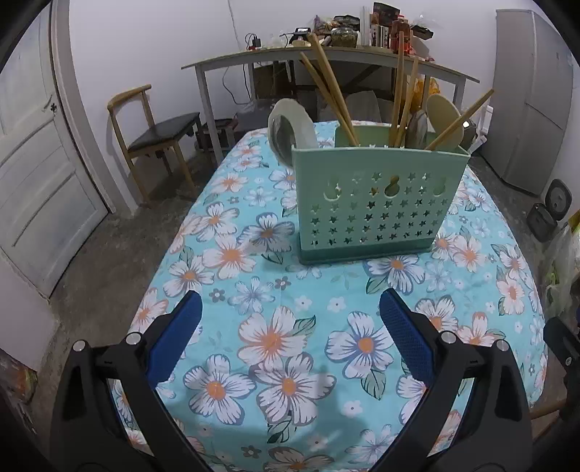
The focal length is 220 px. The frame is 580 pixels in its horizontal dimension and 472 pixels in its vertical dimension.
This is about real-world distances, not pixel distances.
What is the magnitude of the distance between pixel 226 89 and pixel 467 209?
208.9 centimetres

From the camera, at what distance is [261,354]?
0.187 meters

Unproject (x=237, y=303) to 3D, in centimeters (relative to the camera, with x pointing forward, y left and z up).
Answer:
(22.7, 5.8, -7.8)

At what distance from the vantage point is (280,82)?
4.683ft

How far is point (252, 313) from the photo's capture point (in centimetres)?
21.8

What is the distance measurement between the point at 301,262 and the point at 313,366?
0.122 m

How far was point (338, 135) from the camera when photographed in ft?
0.710

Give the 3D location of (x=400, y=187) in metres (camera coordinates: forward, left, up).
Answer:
(0.191, -0.103, 0.041)

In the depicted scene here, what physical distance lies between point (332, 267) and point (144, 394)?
23.0 centimetres

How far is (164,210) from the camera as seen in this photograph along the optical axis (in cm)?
113.9

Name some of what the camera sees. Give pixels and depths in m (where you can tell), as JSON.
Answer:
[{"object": "green utensil holder", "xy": [377, 196], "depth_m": 0.199}, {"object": "flowered tablecloth", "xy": [290, 308], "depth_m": 0.219}, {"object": "wooden chair", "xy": [152, 138], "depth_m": 0.912}, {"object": "cluttered side table", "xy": [375, 57], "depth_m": 0.555}, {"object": "spoon", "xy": [290, 130], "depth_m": 0.199}, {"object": "white door", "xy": [32, 174]}]

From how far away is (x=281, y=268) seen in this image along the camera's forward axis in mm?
255

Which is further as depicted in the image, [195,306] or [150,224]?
[150,224]

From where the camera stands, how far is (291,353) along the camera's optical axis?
0.185m

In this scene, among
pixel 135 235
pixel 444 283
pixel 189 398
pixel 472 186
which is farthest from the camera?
pixel 135 235

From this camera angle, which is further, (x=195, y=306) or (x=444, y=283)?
(x=444, y=283)

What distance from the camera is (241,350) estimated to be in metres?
0.191

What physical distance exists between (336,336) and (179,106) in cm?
173.4
